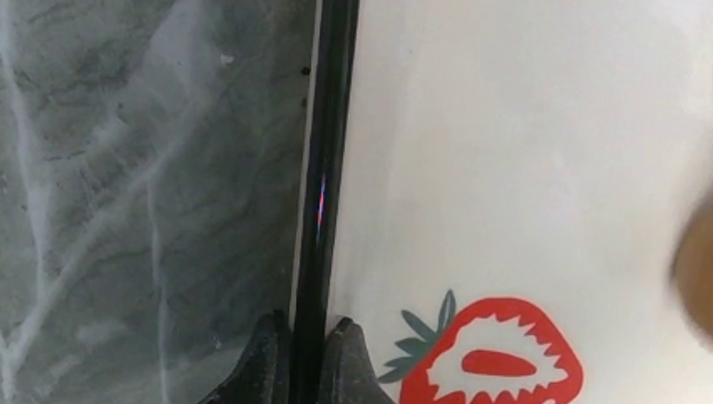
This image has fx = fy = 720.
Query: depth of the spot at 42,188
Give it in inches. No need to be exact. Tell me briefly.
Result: It's about 5 inches away.
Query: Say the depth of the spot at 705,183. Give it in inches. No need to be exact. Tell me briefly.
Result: About 7 inches.
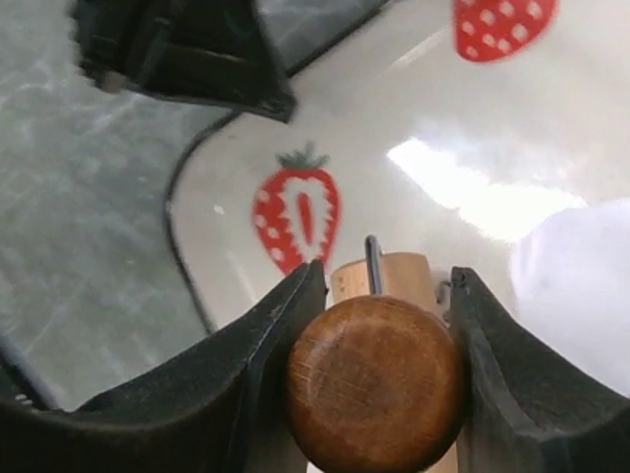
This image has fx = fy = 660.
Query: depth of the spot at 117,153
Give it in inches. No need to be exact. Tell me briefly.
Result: It's about 15 inches away.
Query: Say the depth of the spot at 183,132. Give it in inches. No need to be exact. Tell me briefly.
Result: About 14 inches.
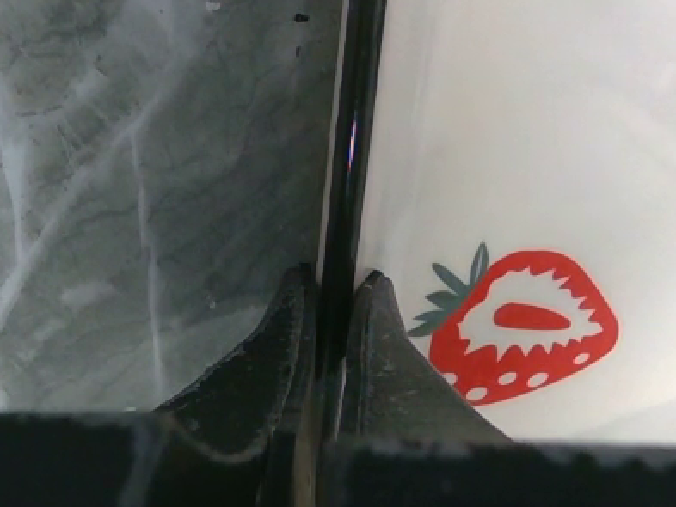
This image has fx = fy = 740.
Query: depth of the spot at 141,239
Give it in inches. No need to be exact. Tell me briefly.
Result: It's about 5 inches away.
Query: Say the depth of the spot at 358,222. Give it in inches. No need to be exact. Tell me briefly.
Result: About 6 inches.
